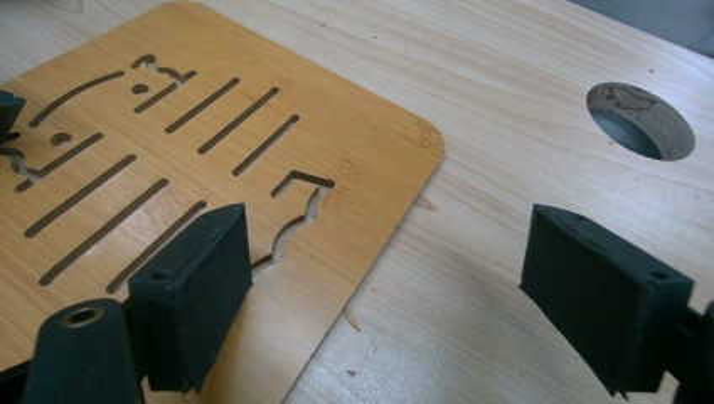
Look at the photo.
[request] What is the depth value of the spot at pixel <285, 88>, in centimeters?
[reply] 14.4 cm
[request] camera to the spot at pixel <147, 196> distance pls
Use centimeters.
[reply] 11.2 cm
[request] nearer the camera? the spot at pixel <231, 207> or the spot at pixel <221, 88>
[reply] the spot at pixel <231, 207>
